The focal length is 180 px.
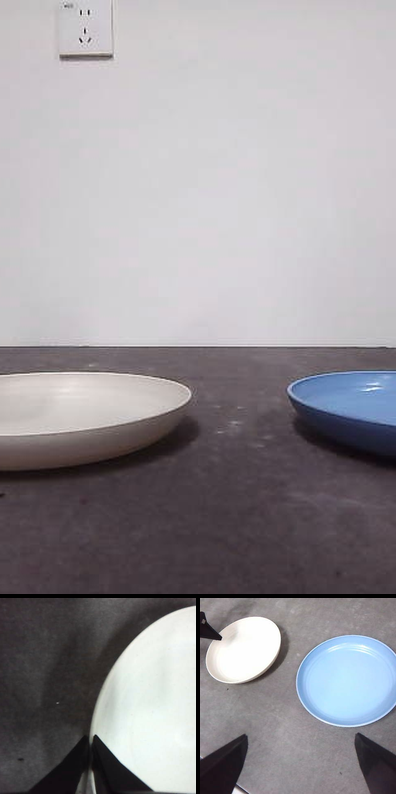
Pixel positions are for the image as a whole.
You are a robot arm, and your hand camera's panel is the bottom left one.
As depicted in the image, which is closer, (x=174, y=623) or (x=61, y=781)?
(x=61, y=781)

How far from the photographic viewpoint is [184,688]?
160mm

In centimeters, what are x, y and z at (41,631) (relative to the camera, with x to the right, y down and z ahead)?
(-4.0, -4.7, 13.3)

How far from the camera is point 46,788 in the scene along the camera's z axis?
68mm

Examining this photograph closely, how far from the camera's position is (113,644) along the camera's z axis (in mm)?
149

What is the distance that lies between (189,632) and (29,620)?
0.123 meters

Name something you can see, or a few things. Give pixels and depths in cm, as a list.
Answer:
- white plate [161, 700]: 15.4 cm

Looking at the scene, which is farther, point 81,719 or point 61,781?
point 81,719

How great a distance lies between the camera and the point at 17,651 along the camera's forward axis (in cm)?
12.9

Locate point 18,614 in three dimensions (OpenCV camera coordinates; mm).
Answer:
(-55, -57, 128)

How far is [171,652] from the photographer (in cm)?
15.2

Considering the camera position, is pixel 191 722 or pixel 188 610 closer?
pixel 188 610

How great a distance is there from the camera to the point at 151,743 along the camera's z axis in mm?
153

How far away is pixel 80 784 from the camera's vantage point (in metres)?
0.087

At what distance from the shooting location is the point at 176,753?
16.1cm

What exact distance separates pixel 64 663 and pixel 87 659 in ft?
0.060

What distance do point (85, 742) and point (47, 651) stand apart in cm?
7.1

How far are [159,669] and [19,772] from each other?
0.435ft
